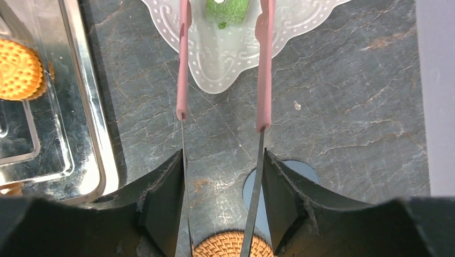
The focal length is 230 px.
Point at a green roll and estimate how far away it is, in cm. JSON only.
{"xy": [226, 13], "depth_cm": 18.6}
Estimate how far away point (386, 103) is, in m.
0.252
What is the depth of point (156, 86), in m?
0.217
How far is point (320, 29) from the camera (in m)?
0.236
